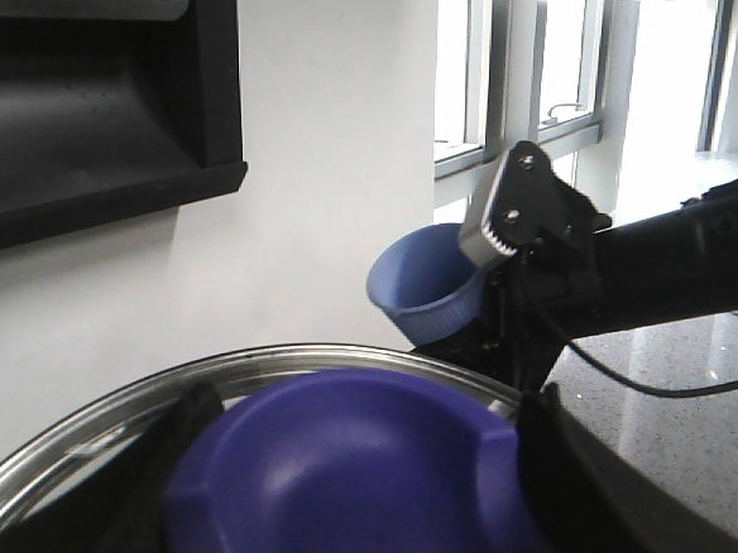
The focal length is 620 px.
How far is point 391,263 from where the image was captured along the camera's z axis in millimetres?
373

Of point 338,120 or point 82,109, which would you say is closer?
point 82,109

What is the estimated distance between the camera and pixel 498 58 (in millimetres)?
1559

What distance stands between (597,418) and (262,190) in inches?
17.65

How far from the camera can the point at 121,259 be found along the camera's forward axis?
447 mm

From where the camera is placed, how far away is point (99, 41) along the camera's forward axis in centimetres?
38.5

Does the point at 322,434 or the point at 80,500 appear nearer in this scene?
the point at 80,500

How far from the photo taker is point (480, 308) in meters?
0.331

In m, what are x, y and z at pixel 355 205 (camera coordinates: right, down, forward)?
(-0.014, -0.076, 0.657)

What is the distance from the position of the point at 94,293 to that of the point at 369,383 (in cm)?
37.2

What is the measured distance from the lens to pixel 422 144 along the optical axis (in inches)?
29.00

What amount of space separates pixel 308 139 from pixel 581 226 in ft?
1.054

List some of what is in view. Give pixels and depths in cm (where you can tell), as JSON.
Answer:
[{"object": "rounded blue knob", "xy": [349, 471], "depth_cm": 10.5}, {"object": "light blue cup", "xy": [423, 287]}]

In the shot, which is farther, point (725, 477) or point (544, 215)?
point (725, 477)

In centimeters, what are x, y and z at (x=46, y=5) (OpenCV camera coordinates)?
(-16.1, -13.5, 31.1)

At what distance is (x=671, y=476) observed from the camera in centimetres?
61.1

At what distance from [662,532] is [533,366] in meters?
0.261

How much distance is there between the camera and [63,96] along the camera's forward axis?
36.6cm
